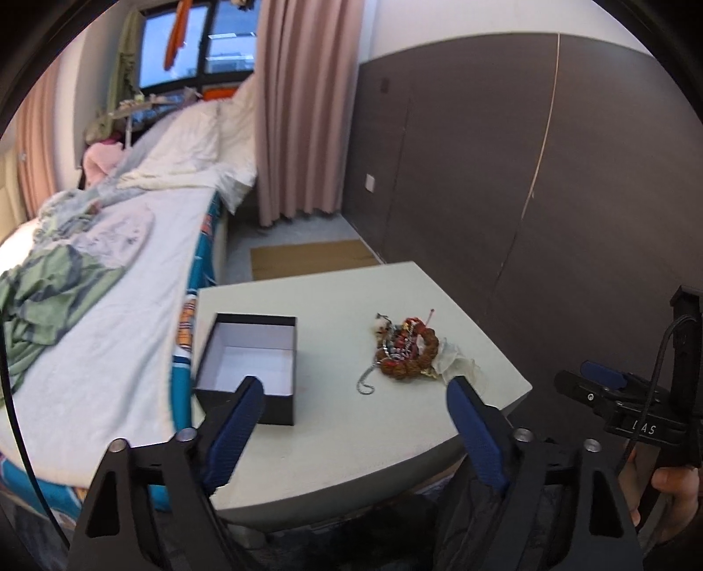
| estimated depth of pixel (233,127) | 134.1 centimetres |
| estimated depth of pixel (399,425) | 28.2 centimetres |
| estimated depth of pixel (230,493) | 19.1 centimetres |
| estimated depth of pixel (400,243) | 129.4 centimetres |
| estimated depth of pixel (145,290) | 39.8 centimetres |
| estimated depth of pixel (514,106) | 53.7 centimetres |
